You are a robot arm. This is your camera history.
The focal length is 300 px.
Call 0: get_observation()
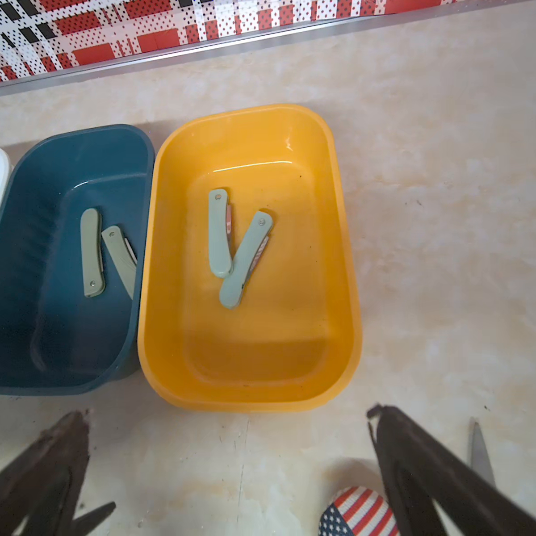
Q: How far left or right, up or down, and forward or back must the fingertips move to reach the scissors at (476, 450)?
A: 184 millimetres right; 127 millimetres down; 81 millimetres forward
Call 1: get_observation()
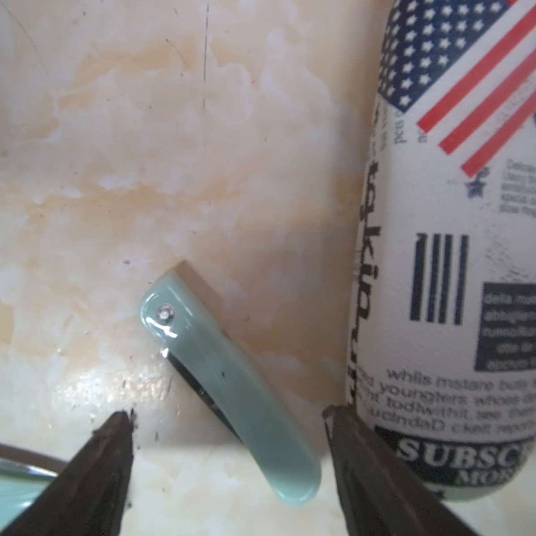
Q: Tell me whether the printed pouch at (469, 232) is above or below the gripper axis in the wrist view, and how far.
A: 57 millimetres up
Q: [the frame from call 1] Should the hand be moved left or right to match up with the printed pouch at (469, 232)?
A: right
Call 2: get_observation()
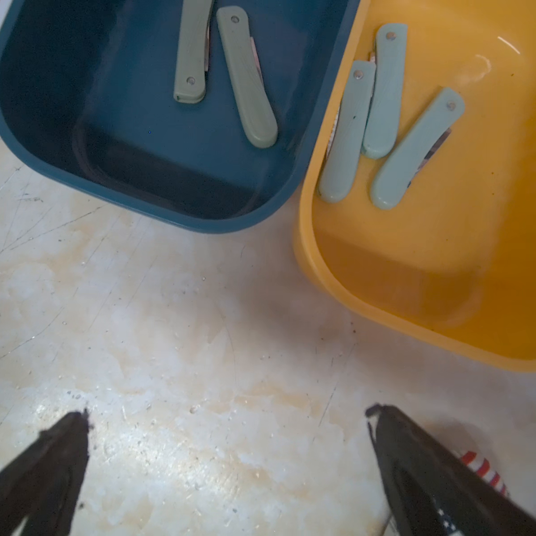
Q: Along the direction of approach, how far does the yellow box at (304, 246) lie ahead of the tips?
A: 74 millimetres
